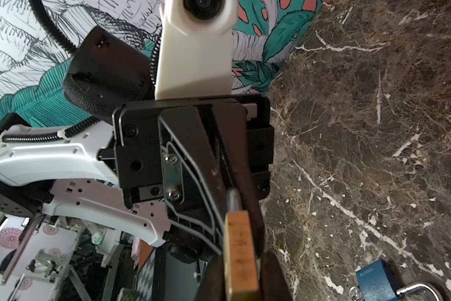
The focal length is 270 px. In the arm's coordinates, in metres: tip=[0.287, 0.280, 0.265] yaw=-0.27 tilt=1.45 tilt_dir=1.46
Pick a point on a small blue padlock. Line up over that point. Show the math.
Small blue padlock: at (378, 290)
Where the gripper would land: below the picture
Offset right in the picture ~ -0.072 m
Offset up in the picture ~ 0.067 m
Picture right, in the arm's axes = (cos(yaw), sin(yaw)) = (cos(-0.27), sin(-0.27)) = (0.964, -0.267)
Picture up, in the arm's axes = (-sin(yaw), cos(yaw)) = (0.267, 0.964)
Move = offset right * picture right + offset up * picture up = -0.072 * (0.964, -0.267) + 0.067 * (0.267, 0.964) = (-0.052, 0.084) m
Goal = tip + move = (0.287, 0.280) + (-0.052, 0.084) = (0.235, 0.364) m
Distance to move = sqrt((-0.052)**2 + 0.084**2) = 0.099 m
Lined up before moving (within 0.02 m)? 0.099 >= 0.02, so no
